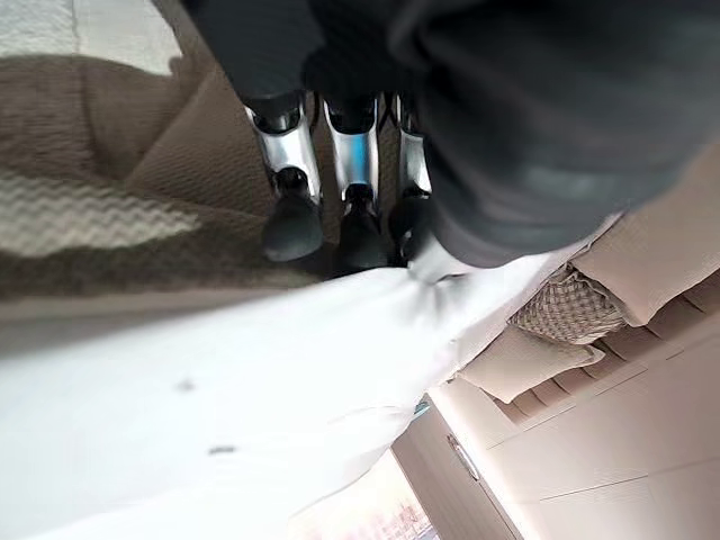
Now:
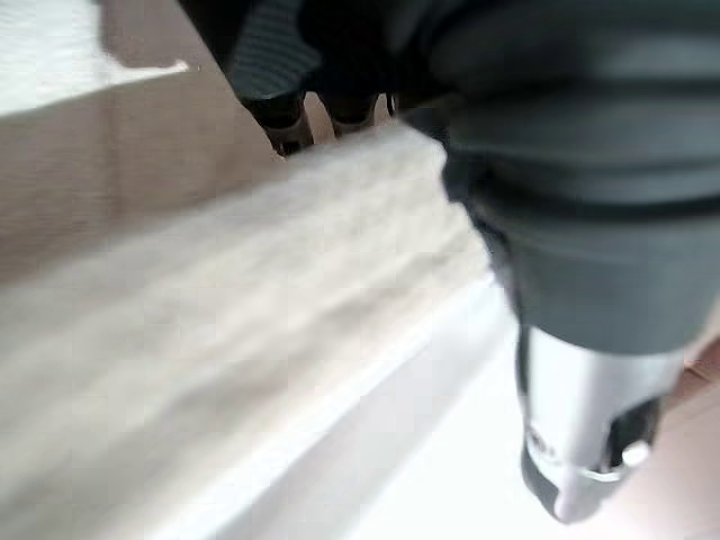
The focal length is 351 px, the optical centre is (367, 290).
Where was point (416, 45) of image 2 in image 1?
on the gripper
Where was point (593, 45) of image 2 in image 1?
on the gripper
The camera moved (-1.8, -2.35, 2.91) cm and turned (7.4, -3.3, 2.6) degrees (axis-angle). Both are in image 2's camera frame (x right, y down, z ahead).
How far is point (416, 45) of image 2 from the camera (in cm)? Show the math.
Same point in image 1: it moves with the camera, so can't triangulate
Depth by eye ≈ 7.3 cm
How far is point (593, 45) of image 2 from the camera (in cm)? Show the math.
Same point in image 1: it moves with the camera, so can't triangulate
Depth by eye ≈ 5.0 cm
